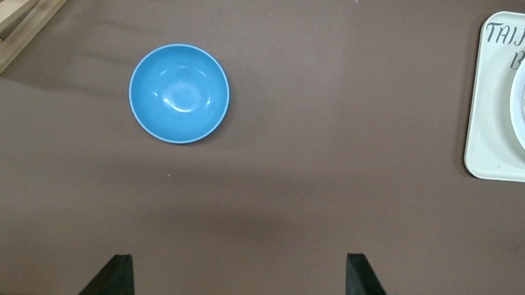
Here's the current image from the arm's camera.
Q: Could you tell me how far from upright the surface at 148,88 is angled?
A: approximately 44°
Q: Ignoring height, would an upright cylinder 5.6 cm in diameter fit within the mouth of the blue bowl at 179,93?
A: yes
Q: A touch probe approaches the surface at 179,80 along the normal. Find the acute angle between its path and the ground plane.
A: approximately 77°
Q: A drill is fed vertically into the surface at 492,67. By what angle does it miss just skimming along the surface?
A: approximately 90°
